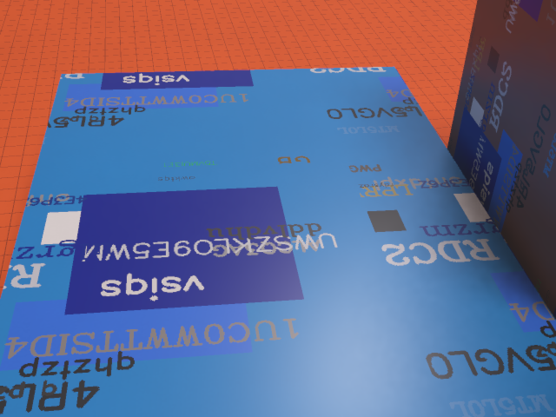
Guess how far the point at x=325, y=373 is from the lens. In cm, please. approx. 16.9cm
Tell me: the point at x=176, y=128 or the point at x=150, y=287, which is nearer the camera? the point at x=150, y=287
Which would the camera see as farther away: the point at x=270, y=392 or the point at x=88, y=91? the point at x=88, y=91
